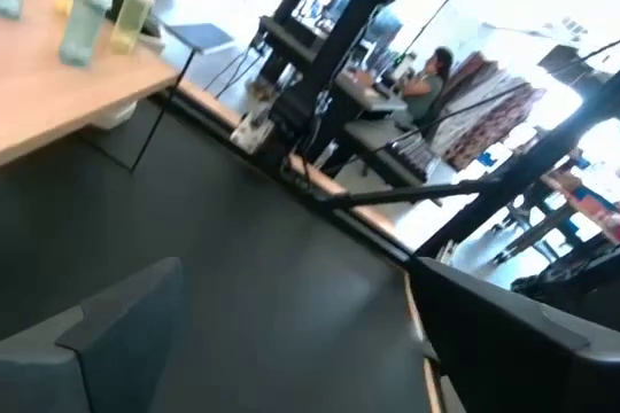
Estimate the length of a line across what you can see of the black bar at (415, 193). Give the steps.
Actual size: about 29.5 cm
Opposite edges: (324, 203), (498, 185)
Size in the image = sqrt((498 - 324)^2 + (203 - 185)^2) = 175 px
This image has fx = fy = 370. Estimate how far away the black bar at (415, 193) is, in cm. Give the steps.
Depth = focal length * actual size / size in the image = 370 * 29.5 / 175 = 62.4 cm
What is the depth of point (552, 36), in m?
3.859
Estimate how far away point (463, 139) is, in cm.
419.9
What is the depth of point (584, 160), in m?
3.894
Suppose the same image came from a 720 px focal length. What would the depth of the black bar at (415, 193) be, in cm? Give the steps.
Depth = focal length * actual size / size in the image = 720 * 29.5 / 175 = 121.4 cm
